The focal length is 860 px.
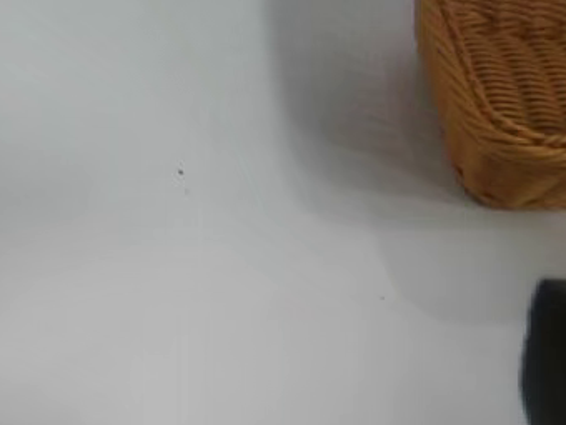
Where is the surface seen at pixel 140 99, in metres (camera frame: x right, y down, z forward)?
(-0.082, -0.065, 0.487)

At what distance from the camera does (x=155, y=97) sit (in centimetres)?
49.0

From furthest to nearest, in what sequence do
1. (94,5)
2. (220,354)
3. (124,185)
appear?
(94,5) > (124,185) > (220,354)

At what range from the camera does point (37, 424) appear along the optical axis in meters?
0.370

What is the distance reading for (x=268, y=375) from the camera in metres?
0.399

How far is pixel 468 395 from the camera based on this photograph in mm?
408

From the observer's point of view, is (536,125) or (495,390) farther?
(536,125)

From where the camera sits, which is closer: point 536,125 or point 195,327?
point 195,327

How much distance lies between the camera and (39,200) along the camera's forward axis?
1.435 ft

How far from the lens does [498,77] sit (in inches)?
20.39

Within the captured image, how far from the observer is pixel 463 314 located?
1.423 feet

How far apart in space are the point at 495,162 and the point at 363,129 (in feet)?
0.348

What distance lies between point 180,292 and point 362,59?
202 millimetres

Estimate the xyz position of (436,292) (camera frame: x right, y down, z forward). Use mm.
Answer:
(77, 40, 439)

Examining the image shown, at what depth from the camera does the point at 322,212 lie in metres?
0.458

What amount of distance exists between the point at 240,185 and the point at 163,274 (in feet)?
0.227

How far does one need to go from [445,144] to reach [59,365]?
0.234 metres

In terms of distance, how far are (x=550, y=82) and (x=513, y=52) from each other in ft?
0.096

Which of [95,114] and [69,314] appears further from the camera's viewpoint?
[95,114]

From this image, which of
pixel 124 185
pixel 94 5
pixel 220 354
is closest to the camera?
pixel 220 354

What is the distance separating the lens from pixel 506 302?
441 mm

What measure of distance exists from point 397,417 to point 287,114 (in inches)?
7.32

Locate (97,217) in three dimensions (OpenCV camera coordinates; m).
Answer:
(-0.095, 0.003, 0.436)
